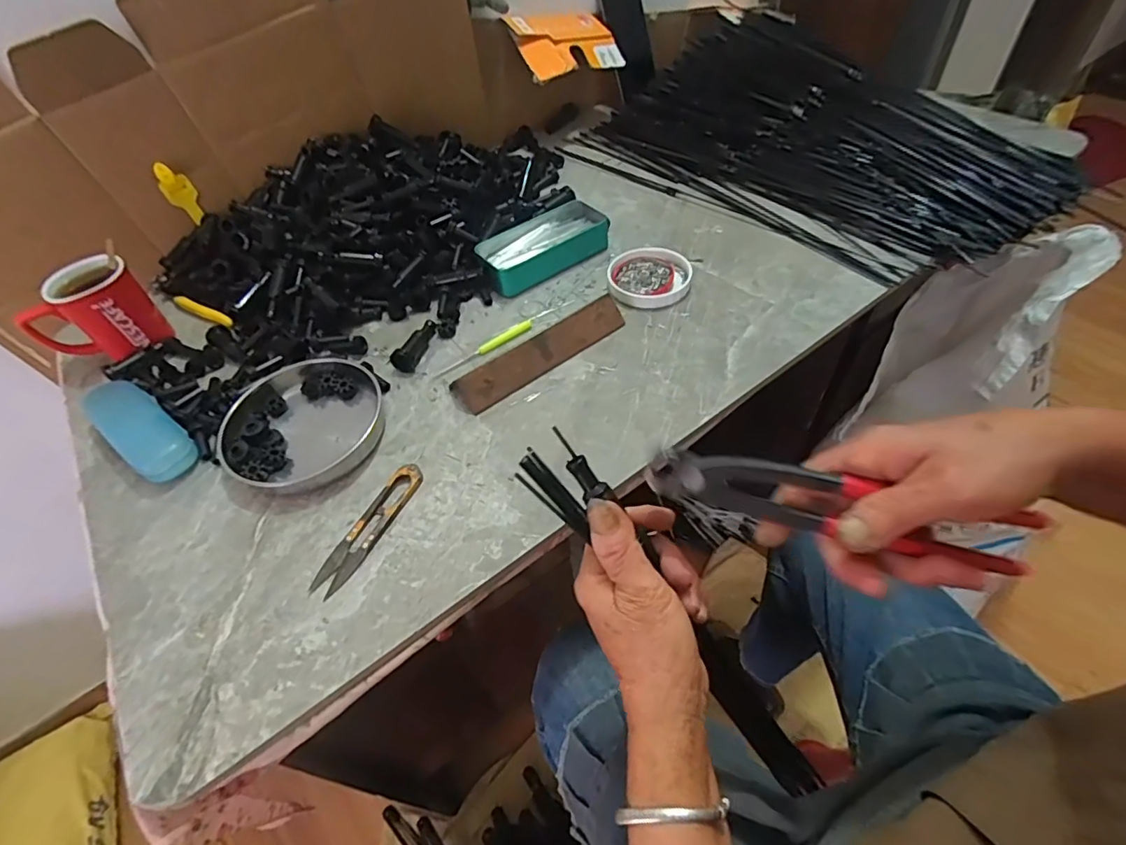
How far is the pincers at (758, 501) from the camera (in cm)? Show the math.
Endpoints: (647, 478), (1019, 563)
Physical span ≈ 20.4 cm
Apparent span = √((1019 − 647)² + (563 − 478)²) = 382 px
Focal length ≈ 540 px
Depth = focal length × physical span ÷ apparent span = 540 × 20.4 ÷ 382 = 28.8 cm
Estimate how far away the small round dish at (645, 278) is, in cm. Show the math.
Endpoints: (606, 276), (692, 276)
Physical span ≈ 9.3 cm
Apparent span = 692 − 606 = 86 px
Depth = focal length × physical span ÷ apparent span = 540 × 9.3 ÷ 86 = 58.4 cm
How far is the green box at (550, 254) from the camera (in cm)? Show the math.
Endpoints: (488, 274), (604, 215)
Physical span ≈ 15.0 cm
Apparent span = √((604 − 488)² + (274 − 215)²) = 130 px
Depth = focal length × physical span ÷ apparent span = 540 × 15.0 ÷ 130 = 62.3 cm
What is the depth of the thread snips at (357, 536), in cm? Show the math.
Endpoints: (415, 464), (314, 591)
Physical span ≈ 12.6 cm
Apparent span = √((415 − 314)² + (591 − 464)²) = 162 px
Depth = focal length × physical span ÷ apparent span = 540 × 12.6 ÷ 162 = 42.0 cm
